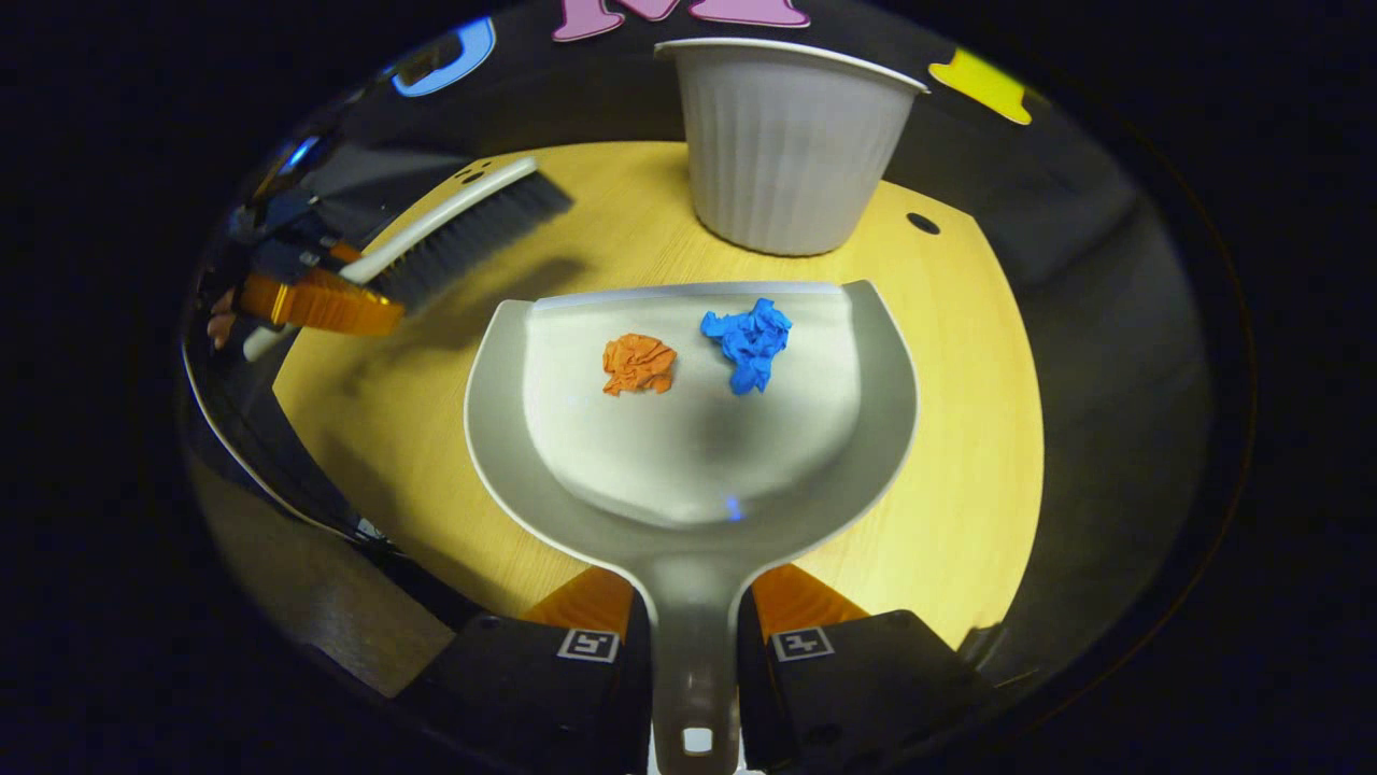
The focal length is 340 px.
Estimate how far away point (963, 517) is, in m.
0.158
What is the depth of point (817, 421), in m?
0.163
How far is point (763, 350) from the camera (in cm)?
17.3
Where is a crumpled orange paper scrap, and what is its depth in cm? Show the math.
Location: (637, 363)
Edges: (602, 365), (674, 362)
Size in pixels = sqrt((674 - 602)^2 + (365 - 362)^2) = 72 px
True size: about 4.0 cm
Distance from the camera = focal length * true size / size in pixels = 340 * 4.0 / 72 = 18.9 cm
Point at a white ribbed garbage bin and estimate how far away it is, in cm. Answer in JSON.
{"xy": [785, 152], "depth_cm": 15.5}
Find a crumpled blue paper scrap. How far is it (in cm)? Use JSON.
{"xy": [749, 341], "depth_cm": 17.4}
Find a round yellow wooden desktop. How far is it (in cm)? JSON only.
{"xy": [968, 431], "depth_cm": 18.4}
